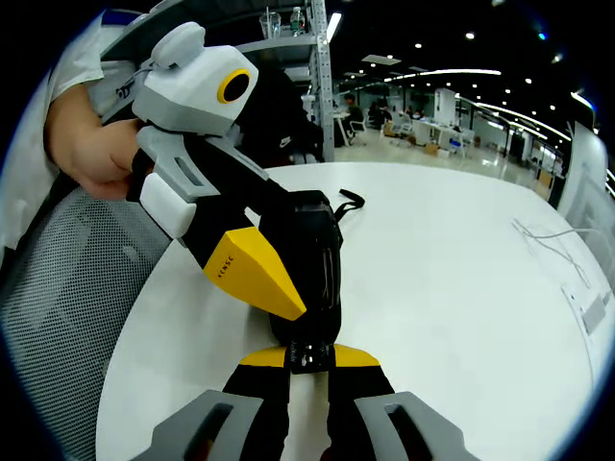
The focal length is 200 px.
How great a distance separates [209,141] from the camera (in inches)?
4.67

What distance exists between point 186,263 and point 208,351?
0.417 feet

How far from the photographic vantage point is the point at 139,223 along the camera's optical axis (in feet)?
0.73

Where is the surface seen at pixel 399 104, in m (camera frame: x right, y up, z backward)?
(2.458, 3.856, -4.243)

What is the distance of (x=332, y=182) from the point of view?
1.225 ft

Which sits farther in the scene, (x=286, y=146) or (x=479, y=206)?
(x=286, y=146)

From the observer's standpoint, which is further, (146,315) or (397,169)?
(397,169)

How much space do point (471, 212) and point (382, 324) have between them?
270 millimetres

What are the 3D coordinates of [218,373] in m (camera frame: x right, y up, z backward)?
(-0.065, -0.092, -0.114)

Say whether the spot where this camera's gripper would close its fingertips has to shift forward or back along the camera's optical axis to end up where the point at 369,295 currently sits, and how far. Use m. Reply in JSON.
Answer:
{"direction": "forward", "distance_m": 0.042}

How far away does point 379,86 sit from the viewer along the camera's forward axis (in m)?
4.09

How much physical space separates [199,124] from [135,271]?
234mm

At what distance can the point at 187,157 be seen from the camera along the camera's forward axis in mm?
89

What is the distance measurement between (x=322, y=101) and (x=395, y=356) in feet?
3.30

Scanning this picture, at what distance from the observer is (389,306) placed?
155mm

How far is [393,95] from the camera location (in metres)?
4.14

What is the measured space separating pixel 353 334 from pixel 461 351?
0.09 metres

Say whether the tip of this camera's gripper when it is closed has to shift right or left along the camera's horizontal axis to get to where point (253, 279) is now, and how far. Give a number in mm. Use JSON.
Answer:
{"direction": "left", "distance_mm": 28}

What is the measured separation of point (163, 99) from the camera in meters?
0.06

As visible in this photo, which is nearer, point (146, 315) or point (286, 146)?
point (146, 315)

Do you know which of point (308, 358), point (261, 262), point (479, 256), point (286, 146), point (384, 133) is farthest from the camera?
point (384, 133)

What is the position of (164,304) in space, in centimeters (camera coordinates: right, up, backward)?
(-14.8, -6.2, -16.3)

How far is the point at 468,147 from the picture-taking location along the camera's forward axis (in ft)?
10.29

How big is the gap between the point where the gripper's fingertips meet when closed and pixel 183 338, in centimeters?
11.3

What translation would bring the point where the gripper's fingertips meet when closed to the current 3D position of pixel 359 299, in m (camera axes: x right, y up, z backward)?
(0.038, 0.015, -0.040)

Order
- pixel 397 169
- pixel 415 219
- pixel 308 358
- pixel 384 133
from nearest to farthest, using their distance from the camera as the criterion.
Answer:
pixel 308 358 < pixel 415 219 < pixel 397 169 < pixel 384 133
